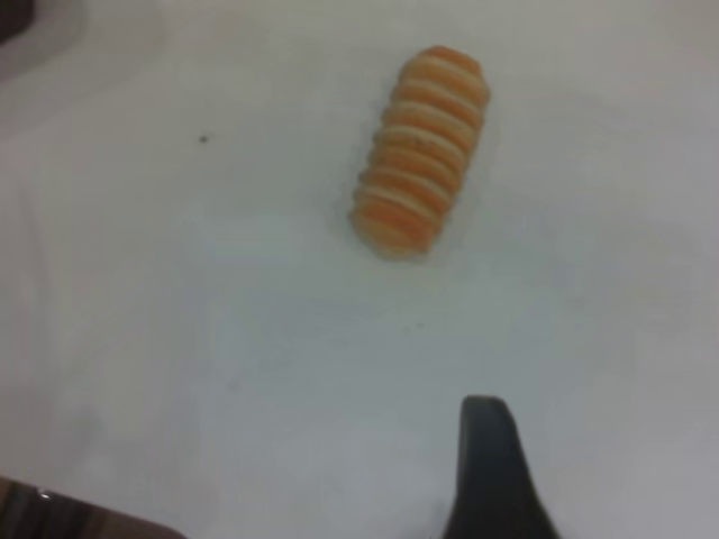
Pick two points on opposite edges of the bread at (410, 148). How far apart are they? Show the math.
Actual size ≈ 6.0 cm
Edges: (375, 136), (465, 169)
Size in the image = sqrt((465 - 375)^2 + (169 - 136)^2) = 96 px
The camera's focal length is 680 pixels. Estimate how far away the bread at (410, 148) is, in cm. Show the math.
Depth = focal length * actual size / size in the image = 680 * 6.0 / 96 = 42.5 cm
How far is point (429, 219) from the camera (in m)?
0.410
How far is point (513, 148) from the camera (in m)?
0.464
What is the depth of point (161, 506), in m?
0.388
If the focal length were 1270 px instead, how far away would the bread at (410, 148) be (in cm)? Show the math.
Depth = focal length * actual size / size in the image = 1270 * 6.0 / 96 = 79.4 cm
